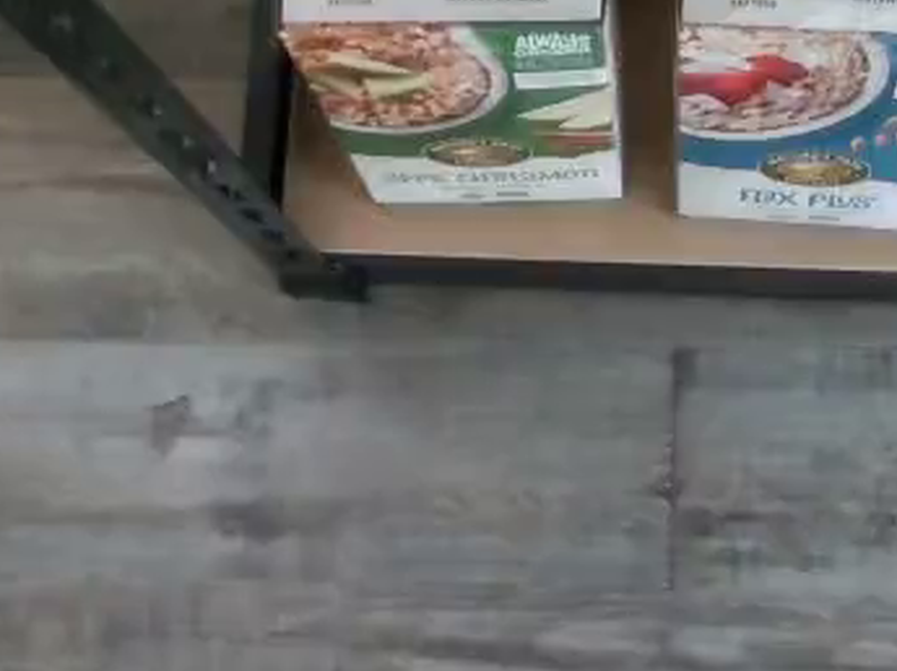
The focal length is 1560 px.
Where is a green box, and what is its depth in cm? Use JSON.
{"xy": [451, 42], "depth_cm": 59.6}
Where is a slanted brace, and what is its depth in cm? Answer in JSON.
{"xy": [42, 1], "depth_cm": 50.1}
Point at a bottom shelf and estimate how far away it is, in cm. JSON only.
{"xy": [846, 279], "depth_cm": 79.8}
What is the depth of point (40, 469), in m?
0.87
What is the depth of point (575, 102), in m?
0.65
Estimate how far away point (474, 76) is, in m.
0.62
